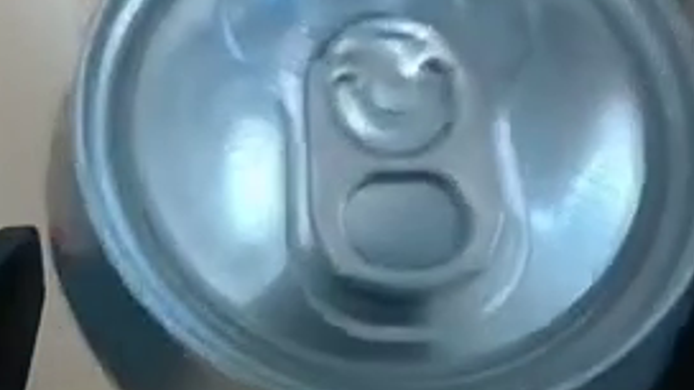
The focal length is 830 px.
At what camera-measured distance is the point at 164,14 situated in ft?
0.238

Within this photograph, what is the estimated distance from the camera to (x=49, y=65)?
0.200m

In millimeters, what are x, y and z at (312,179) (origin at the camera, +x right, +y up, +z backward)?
(-3, 1, -73)

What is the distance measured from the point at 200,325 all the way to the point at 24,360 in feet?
0.130

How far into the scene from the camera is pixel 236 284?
7.1cm

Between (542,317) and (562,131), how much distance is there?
1.7cm

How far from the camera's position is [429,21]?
0.252ft

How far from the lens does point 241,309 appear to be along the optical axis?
0.232 ft

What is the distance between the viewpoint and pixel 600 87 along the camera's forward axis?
3.03 inches

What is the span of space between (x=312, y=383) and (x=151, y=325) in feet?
0.047

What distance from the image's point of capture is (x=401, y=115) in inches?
2.93

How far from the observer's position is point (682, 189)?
0.075m

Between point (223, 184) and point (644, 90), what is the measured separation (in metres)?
0.039

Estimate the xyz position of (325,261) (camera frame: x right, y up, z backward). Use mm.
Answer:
(-2, -6, -72)

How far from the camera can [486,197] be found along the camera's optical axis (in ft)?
0.244

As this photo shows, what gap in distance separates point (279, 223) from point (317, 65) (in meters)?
0.015

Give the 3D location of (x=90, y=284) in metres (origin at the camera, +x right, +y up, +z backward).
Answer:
(-0.023, -0.008, -0.074)
